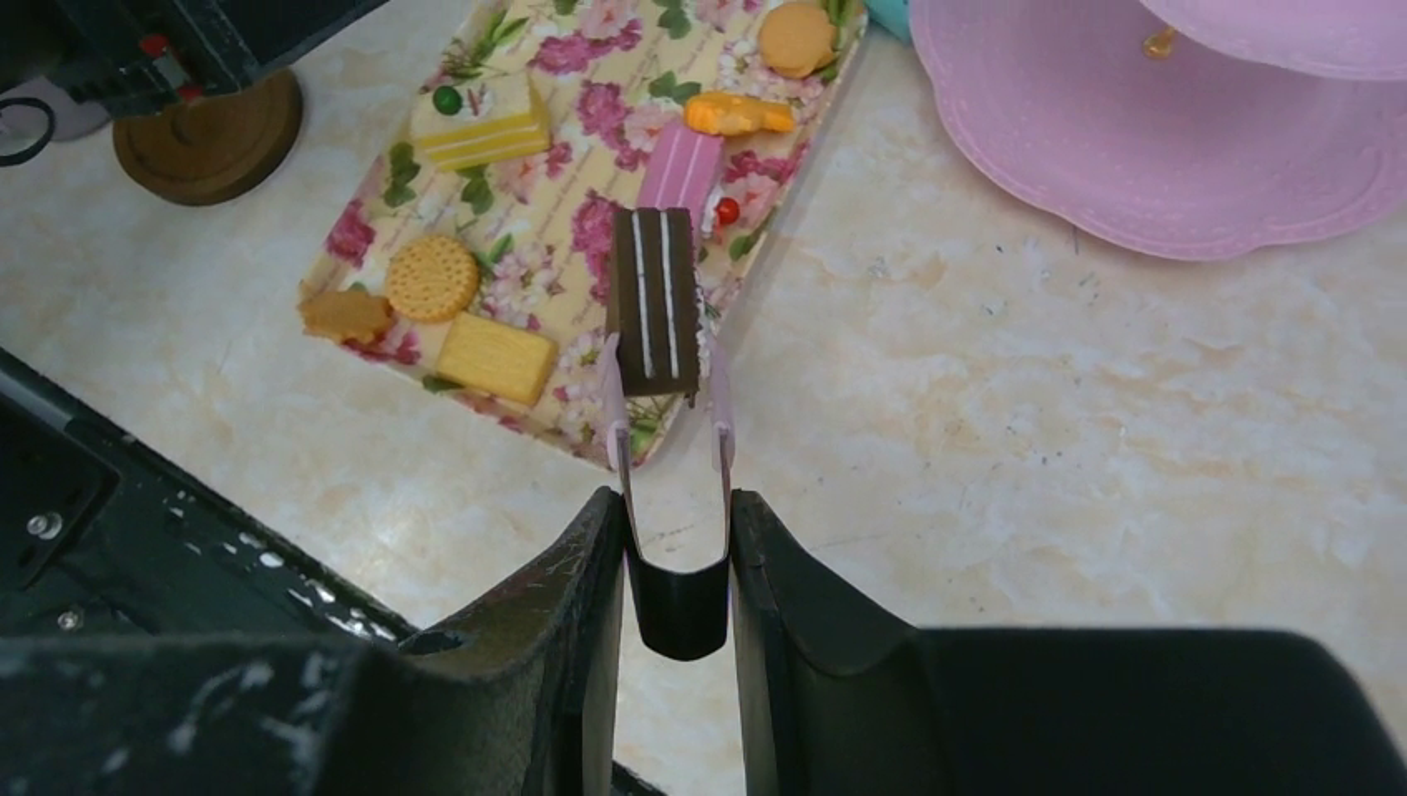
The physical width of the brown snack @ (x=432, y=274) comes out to 50mm.
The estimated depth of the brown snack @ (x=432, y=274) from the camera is 369mm.
